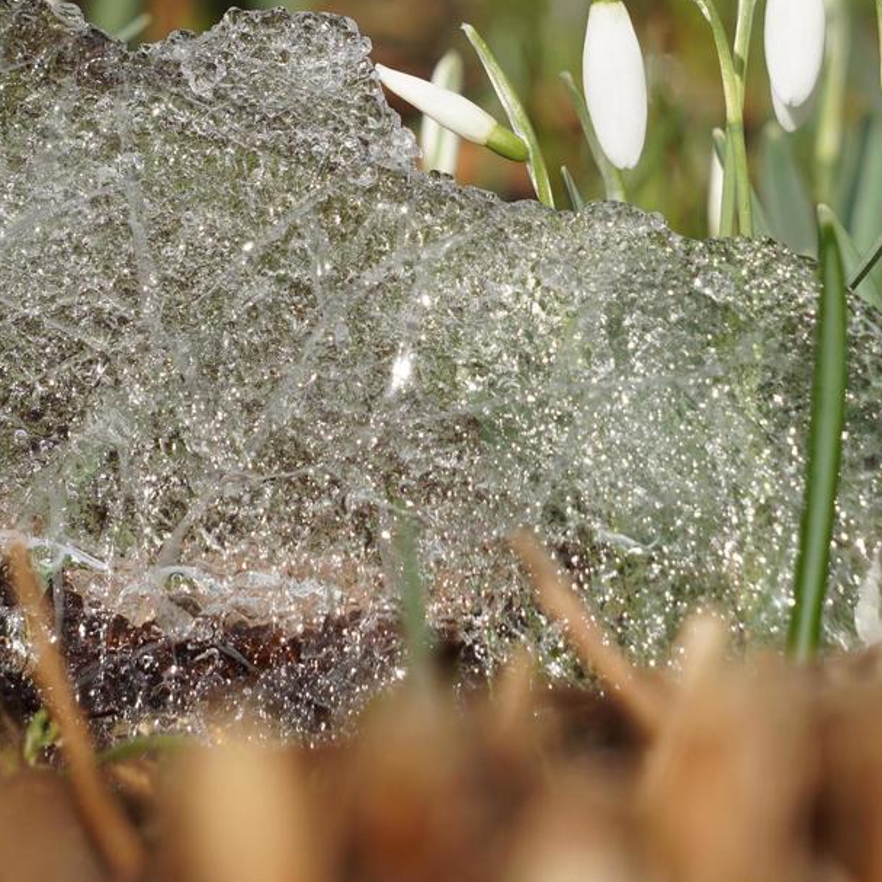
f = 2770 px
### Give me the depth of the drooping white flower located at (613,69). Answer in cm. Roughly is fine.
about 29 cm

### Distance of the ice chunk located at (256,340) from the lens, in cm? Roughly is fine.
about 28 cm

### What's the camera depth reading for the narrow green leaf located at (823,445), in cm? Roughly is fine.
about 25 cm

### I'd like the distance from the camera to pixel (670,568). Answer in cm. Roughly is fine.
about 27 cm

### what depth is pixel (374,301) at
Answer in cm. Roughly is fine.
about 28 cm

### Would pixel (609,266) be more than 50 cm from the camera in this shot? Answer yes or no.
no

### Measure how far the narrow green leaf located at (823,445) and the ice chunk located at (256,340) are from each other. Answer in cm. Roughly is fine.
about 6 cm

### What's the depth to pixel (176,625), in cm? Roughly is fine.
about 28 cm

